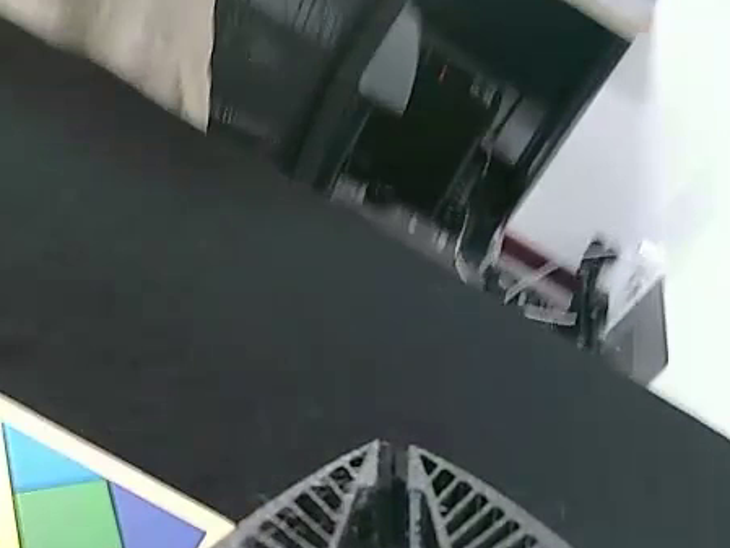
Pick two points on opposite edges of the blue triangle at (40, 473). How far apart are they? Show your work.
Physical span ≈ 1.9 cm
Opposite edges: (31, 491), (53, 449)
Span in the image = √((53 - 31)² + (491 - 449)²) = 47 px
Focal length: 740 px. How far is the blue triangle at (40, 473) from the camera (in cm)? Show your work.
Distance from the camera = focal length × physical span / span in the image = 740 × 1.9 / 47 = 29.9 cm
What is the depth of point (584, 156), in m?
2.067
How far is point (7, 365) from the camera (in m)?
0.343
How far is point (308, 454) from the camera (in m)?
0.380
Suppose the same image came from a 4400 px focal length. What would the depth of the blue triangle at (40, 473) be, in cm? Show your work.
Distance from the camera = focal length × physical span / span in the image = 4400 × 1.9 / 47 = 177.9 cm
